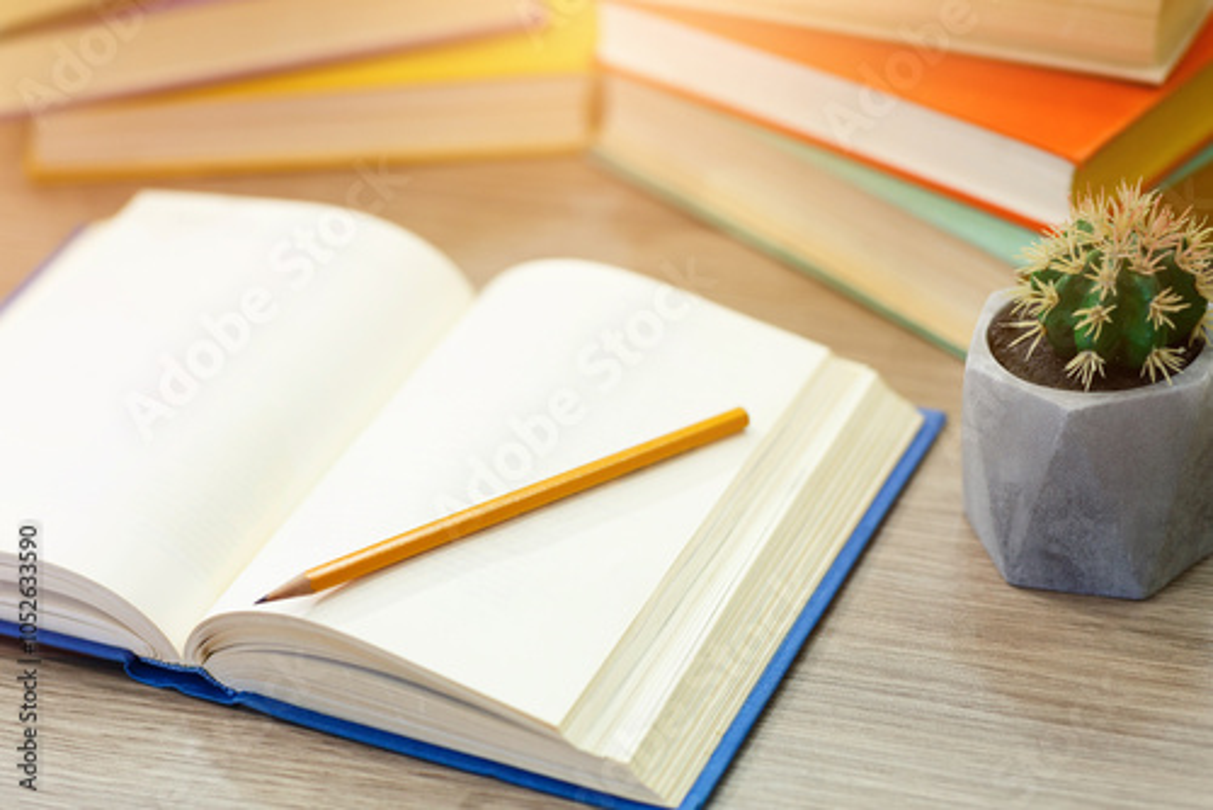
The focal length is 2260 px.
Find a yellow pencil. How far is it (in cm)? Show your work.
Position in the image: (505, 505)
Opposite edges: (258, 602), (748, 418)
Apparent span = sqrt((748 - 258)^2 + (602 - 418)^2) = 523 px
Real span ≈ 15.8 cm
Depth = focal length * real span / apparent span = 2260 * 15.8 / 523 = 68.3 cm
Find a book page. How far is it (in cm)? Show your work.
Position in the image: (515, 435)
Opposite edges: (219, 672), (748, 318)
Apparent span = sqrt((748 - 219)^2 + (672 - 318)^2) = 637 px
Real span ≈ 19.9 cm
Depth = focal length * real span / apparent span = 2260 * 19.9 / 637 = 70.6 cm
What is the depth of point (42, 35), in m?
0.932
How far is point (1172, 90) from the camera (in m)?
0.761
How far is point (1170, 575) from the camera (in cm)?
70.2
